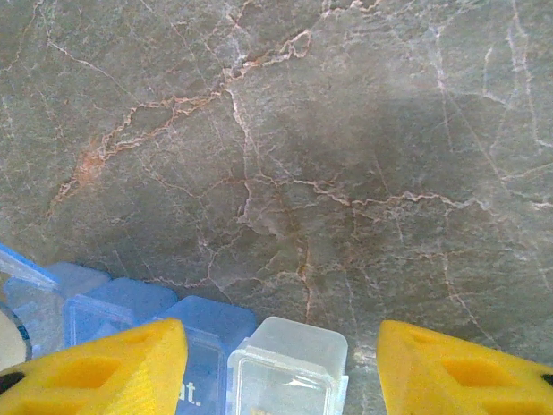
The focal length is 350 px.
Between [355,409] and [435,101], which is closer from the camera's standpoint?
[435,101]

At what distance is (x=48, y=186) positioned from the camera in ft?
0.44

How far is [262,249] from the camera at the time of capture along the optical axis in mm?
106

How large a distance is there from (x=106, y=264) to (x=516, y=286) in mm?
130

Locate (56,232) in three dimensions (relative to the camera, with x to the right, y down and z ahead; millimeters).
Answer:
(-85, 10, 136)

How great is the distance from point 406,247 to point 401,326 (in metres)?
0.02

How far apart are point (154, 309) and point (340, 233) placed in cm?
6.0

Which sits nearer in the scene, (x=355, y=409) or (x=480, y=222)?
(x=480, y=222)

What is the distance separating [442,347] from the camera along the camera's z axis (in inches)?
2.91

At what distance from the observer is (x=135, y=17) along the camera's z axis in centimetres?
10.7

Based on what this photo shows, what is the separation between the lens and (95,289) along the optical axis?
0.11 meters

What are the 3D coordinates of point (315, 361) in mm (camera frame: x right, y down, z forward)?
(10, 38, 86)

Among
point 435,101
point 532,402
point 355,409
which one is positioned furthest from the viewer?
point 355,409

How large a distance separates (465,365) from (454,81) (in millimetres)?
63

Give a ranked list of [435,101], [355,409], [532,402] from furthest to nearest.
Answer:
1. [355,409]
2. [435,101]
3. [532,402]

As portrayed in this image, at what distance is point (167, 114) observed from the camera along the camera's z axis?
4.31 inches

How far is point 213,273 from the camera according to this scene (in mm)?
114

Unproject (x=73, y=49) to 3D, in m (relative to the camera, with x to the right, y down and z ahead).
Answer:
(-0.069, -0.053, 0.118)

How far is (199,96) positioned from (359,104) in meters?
0.05

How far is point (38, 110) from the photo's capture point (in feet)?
0.42

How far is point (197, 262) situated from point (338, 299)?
4.7 cm

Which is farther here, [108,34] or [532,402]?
[108,34]

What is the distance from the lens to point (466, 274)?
88 millimetres
